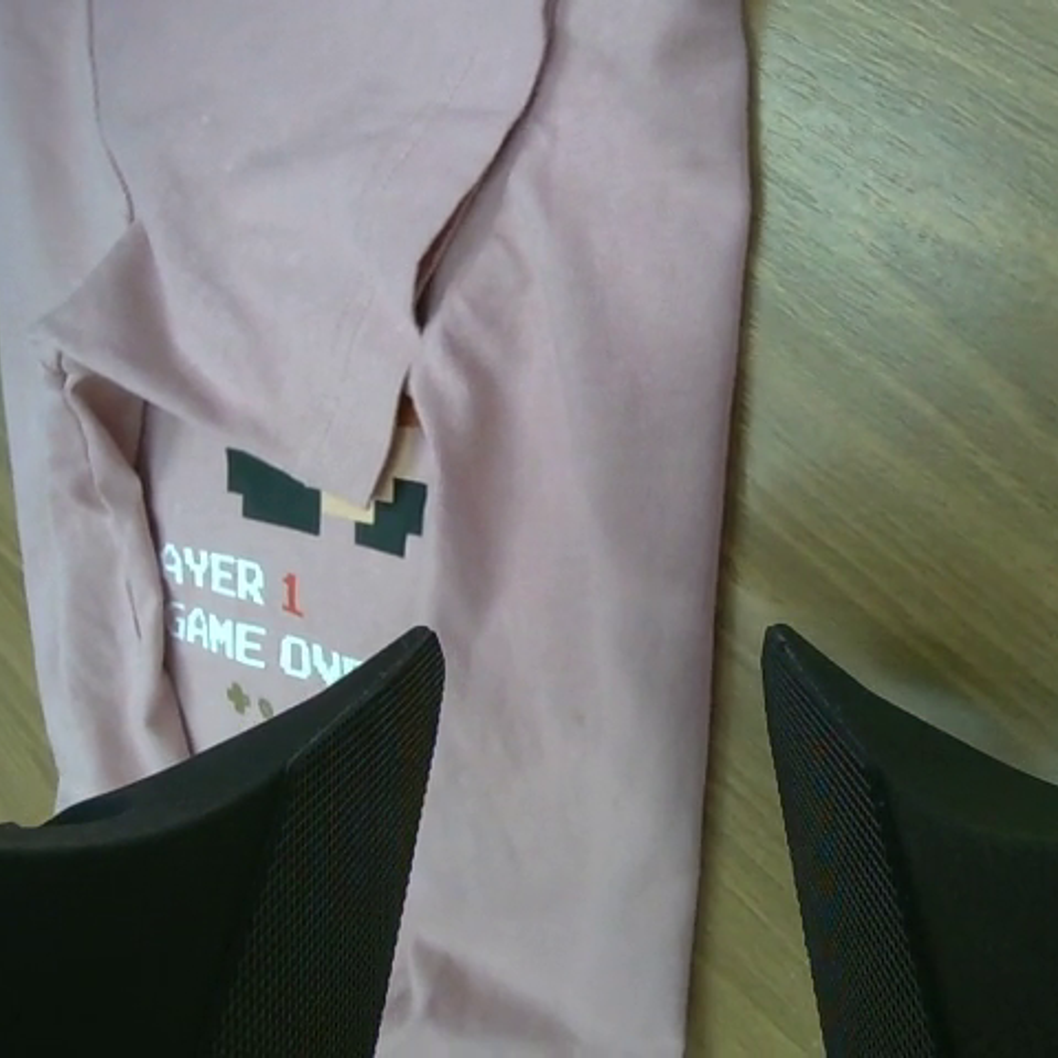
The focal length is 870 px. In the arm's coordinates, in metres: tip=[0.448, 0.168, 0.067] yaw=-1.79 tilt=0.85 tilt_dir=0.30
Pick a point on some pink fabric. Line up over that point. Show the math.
Pink fabric: pixel (225, 181)
Going straight down, the gripper lands at: (711, 591)
Gap right in the picture ≈ -0.134 m
Gap up in the picture ≈ 0.100 m
Picture right, in the arm's axes = (cos(yaw), sin(yaw)) = (cos(-1.79), sin(-1.79)) = (-0.217, -0.976)
Picture up, in the arm's axes = (-sin(yaw), cos(yaw)) = (0.976, -0.217)
Move = gap right × picture right + gap up × picture up = -0.134 × (-0.217, -0.976) + 0.100 × (0.976, -0.217) = (0.127, 0.109) m
New position = tip + move = (0.448, 0.168) + (0.127, 0.109) = (0.575, 0.277) m
Distance to move = √(0.127² + 0.109²) = 0.167 m
Lined up already (within 0.02 m)? 0.167 ≥ 0.02, so no
